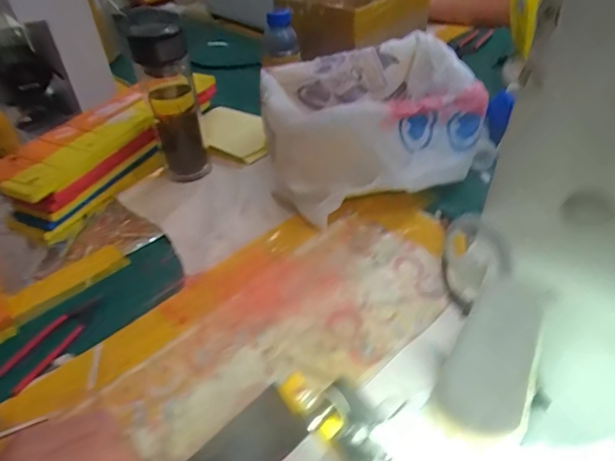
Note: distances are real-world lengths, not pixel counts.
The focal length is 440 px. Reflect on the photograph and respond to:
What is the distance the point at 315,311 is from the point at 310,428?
21.4cm

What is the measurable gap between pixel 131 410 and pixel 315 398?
0.204 meters

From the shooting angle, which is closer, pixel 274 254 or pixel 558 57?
pixel 558 57

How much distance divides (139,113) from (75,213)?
0.170 m

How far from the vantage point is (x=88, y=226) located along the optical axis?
1.909 ft

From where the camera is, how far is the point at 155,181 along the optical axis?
2.154 ft

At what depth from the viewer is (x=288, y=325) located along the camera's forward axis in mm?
436

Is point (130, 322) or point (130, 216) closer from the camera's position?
point (130, 322)

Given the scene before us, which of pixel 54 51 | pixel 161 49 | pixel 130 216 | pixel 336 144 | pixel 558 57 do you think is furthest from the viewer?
pixel 54 51

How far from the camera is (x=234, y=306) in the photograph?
17.97 inches

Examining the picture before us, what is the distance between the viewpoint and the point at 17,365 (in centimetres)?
42.0

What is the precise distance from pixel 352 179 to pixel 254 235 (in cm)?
13.8

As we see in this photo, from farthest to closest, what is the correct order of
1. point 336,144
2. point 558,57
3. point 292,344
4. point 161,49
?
1. point 161,49
2. point 336,144
3. point 292,344
4. point 558,57

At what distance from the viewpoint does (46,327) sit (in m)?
0.443

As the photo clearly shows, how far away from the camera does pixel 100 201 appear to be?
61.2cm

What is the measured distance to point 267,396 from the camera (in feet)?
1.243

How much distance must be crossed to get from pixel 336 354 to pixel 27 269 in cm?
38.5

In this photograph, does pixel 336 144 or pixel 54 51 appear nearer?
pixel 336 144

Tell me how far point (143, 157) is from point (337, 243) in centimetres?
34.1

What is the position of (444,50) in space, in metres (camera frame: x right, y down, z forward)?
(0.189, -0.248, 0.610)

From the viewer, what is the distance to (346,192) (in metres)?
0.523

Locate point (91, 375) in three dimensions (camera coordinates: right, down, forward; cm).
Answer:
(-19.7, 13.2, 40.2)

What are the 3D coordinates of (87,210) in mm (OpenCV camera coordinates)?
(-294, -27, 592)
